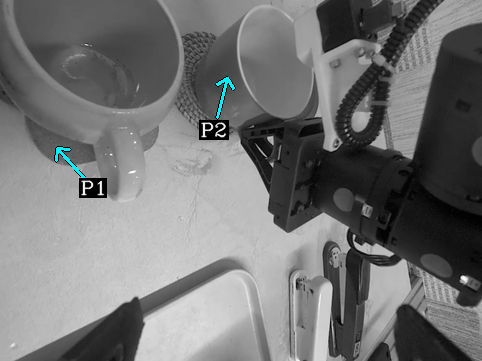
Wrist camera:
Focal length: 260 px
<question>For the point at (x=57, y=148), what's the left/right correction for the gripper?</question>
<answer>left: 0.155 m</answer>
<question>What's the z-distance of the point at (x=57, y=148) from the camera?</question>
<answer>approx. 0.197 m</answer>
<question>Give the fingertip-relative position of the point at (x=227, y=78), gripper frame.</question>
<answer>left: 0.031 m; up: 0.053 m; forward: 0.170 m</answer>
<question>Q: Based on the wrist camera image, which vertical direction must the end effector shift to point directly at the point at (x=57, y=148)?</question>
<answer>up</answer>
